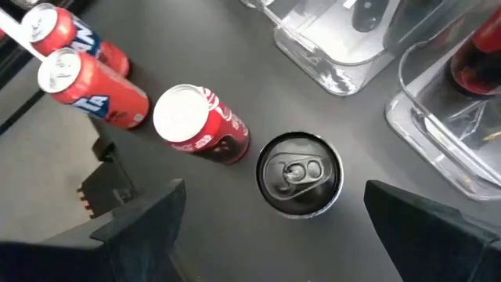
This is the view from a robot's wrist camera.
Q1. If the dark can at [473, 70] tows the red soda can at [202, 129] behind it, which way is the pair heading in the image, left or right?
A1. Right

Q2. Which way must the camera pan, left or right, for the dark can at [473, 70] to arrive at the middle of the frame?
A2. Right

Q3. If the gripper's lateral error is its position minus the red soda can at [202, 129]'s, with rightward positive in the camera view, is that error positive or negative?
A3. Positive

